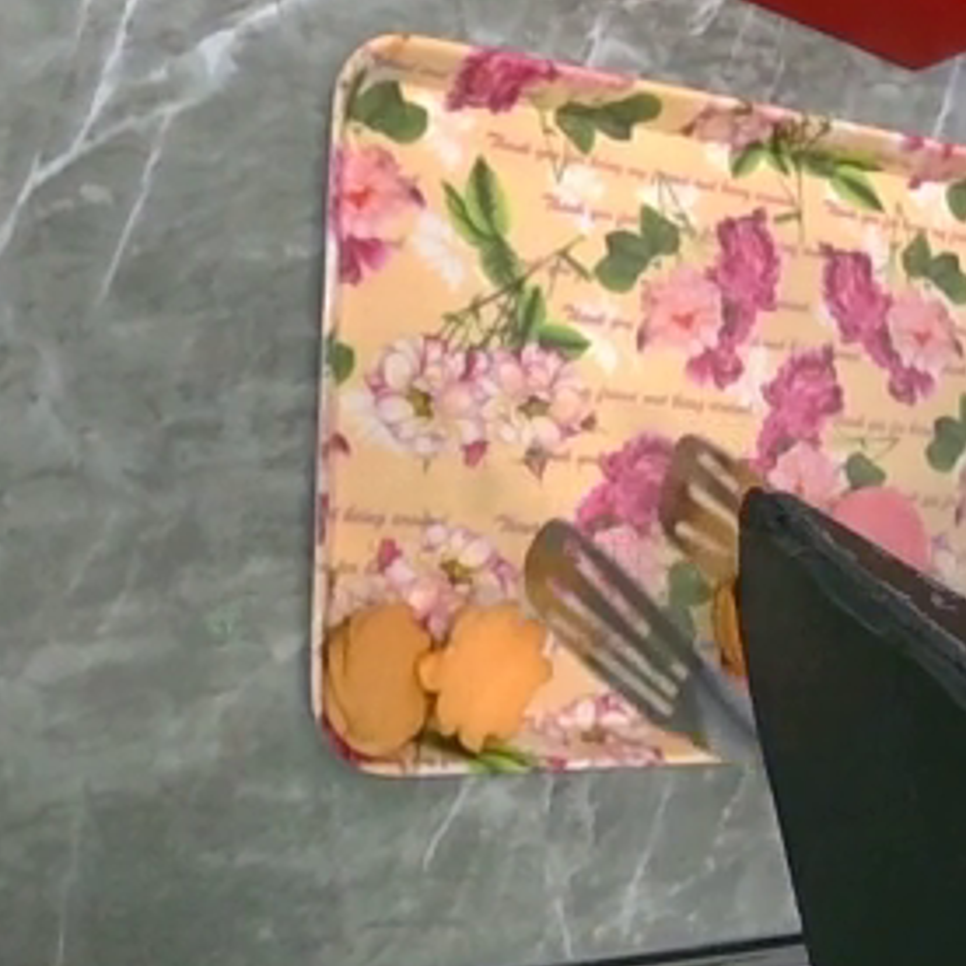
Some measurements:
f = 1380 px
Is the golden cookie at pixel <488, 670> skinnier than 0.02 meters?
No.

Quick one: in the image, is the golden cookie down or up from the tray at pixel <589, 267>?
Down.

